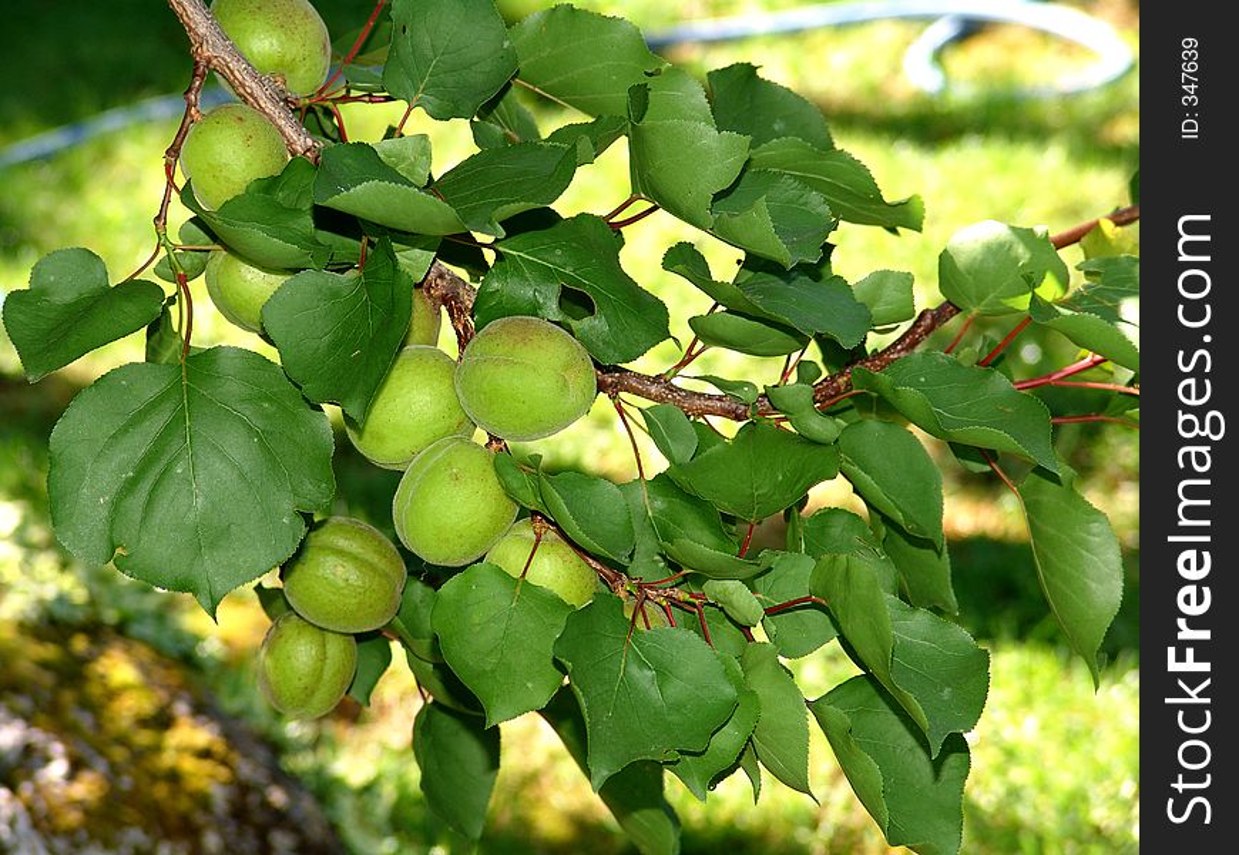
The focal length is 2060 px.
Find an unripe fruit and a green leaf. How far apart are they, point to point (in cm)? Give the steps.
Unripe fruit: at (524, 378), depth ≈ 53.0 cm
Green leaf: at (191, 470), depth ≈ 52.8 cm
Offset across the image ≈ 8.8 cm
Depth offset = 53.0 - 52.8 = 0.2 cm
Total distance = sqrt(offset across the image^2 + depth offset^2) = sqrt(8.8^2 + 0.2^2) = 8.8 cm
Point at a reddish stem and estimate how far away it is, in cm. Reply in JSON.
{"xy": [1061, 372], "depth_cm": 62.6}
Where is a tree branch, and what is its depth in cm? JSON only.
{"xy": [725, 405], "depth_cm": 58.7}
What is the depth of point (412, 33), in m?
0.568
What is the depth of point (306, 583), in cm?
57.8
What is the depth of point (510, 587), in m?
0.526
